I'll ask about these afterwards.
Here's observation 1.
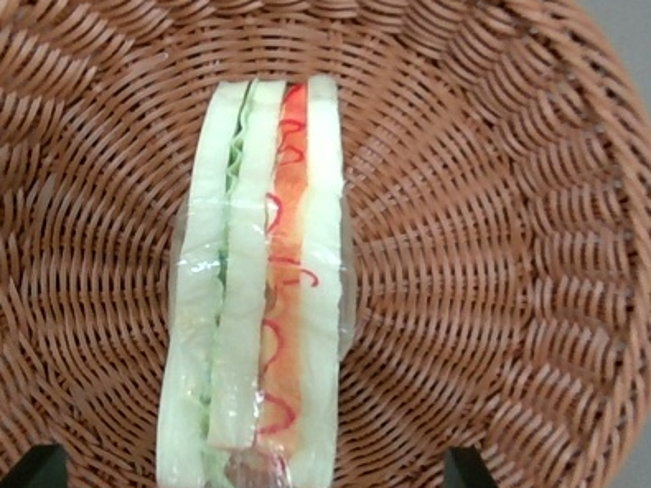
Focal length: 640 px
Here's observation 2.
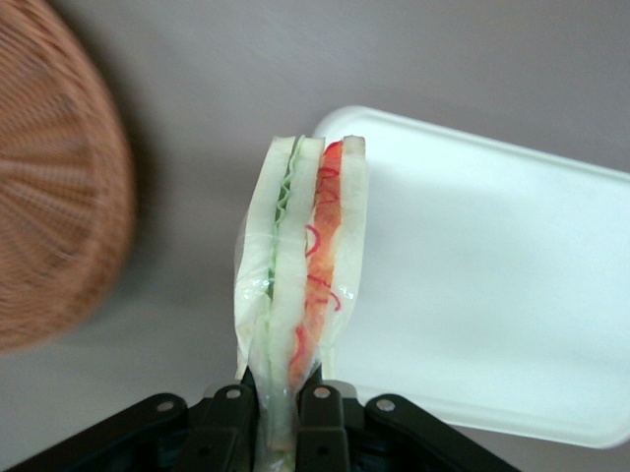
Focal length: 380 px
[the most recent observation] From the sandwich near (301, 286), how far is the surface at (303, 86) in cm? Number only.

19.3

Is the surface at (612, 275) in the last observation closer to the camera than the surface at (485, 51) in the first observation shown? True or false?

false

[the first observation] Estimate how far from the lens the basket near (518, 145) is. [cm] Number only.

25.9

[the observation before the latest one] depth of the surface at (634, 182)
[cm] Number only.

22.2

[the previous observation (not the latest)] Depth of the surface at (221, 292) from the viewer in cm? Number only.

18.6

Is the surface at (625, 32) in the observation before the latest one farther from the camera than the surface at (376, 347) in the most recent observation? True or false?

false

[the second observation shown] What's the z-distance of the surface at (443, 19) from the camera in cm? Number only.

26.7

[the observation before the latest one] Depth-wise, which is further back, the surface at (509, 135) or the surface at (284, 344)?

surface at (509, 135)

